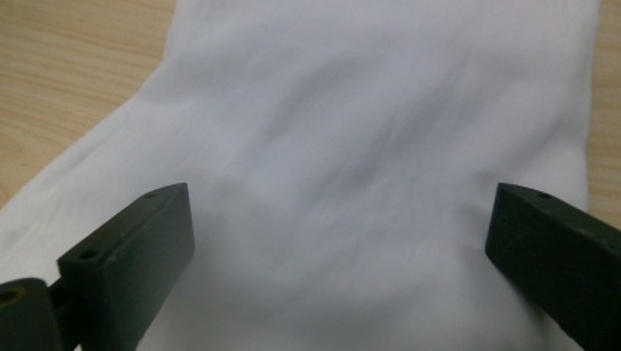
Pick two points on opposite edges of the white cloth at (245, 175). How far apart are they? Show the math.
True size ≈ 16.7 cm
Edge pixels: (37, 175), (585, 175)
Size in pixels = 585 − 37 = 548 px
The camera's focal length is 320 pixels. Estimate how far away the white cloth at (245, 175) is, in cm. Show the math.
Depth = focal length × true size ÷ size in pixels = 320 × 16.7 ÷ 548 = 9.8 cm
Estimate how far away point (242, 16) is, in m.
0.124
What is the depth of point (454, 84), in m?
0.108
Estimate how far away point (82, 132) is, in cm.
13.7
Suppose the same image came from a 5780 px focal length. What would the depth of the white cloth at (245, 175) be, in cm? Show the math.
Depth = focal length × true size ÷ size in pixels = 5780 × 16.7 ÷ 548 = 176.1 cm
